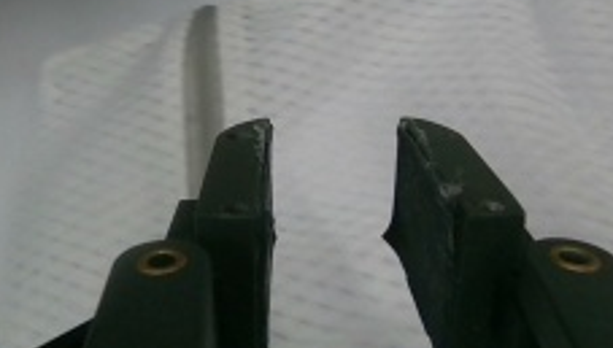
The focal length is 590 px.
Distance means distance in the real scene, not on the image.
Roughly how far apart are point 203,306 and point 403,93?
149 millimetres

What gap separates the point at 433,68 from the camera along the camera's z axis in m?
0.204

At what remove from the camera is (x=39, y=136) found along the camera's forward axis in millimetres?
226

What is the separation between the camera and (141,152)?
0.211 metres

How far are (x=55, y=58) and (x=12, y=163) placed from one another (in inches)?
1.98

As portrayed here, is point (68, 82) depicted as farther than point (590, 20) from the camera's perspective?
Yes

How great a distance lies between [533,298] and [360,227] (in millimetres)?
114

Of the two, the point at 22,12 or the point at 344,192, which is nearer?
the point at 344,192

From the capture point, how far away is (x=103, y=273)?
19.2 cm

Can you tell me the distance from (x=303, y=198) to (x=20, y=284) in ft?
0.329

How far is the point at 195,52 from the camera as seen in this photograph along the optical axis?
9.02 inches

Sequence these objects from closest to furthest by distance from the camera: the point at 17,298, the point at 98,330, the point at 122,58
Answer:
the point at 98,330
the point at 17,298
the point at 122,58

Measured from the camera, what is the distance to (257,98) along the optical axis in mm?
213

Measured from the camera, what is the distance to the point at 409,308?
0.168m

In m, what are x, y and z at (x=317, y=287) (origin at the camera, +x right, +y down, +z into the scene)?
(0.003, 0.034, 0.176)

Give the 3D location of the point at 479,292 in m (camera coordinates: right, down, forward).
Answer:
(0.022, 0.015, 0.077)

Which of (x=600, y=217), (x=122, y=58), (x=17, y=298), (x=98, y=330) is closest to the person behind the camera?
(x=98, y=330)

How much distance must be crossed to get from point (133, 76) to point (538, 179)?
0.501ft

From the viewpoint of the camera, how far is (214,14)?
237mm

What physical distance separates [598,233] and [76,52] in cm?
20.6

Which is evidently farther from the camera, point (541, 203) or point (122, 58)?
point (122, 58)

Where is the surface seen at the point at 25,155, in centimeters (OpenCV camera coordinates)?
(-10.7, -0.7, 22.3)

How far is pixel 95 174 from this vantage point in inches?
8.33
